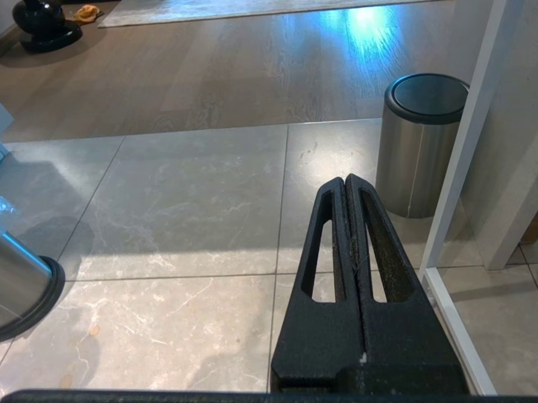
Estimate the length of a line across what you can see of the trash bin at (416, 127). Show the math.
Physical size ≈ 35.6 cm
Endpoints: (393, 212), (432, 73)
Apparent size = √((432 − 393)² + (212 − 73)²) = 144 px
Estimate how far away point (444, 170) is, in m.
0.83
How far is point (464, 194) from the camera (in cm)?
93.9
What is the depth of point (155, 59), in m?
1.61
